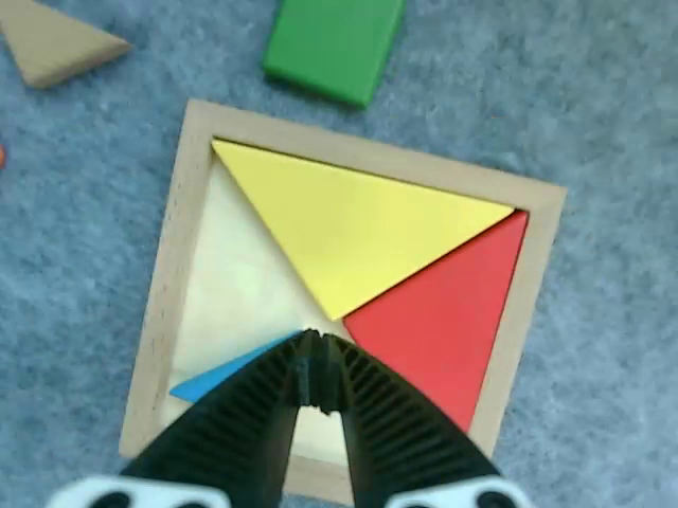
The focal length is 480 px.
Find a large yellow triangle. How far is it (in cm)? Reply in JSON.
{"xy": [354, 229], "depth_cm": 15.0}
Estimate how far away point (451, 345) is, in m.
0.155
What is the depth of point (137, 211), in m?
0.159
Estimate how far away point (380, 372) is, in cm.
10.8
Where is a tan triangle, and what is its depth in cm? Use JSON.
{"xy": [54, 41], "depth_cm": 14.4}
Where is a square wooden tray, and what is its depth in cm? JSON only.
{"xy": [166, 285], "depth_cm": 15.5}
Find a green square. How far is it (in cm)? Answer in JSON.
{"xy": [334, 41], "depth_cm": 14.4}
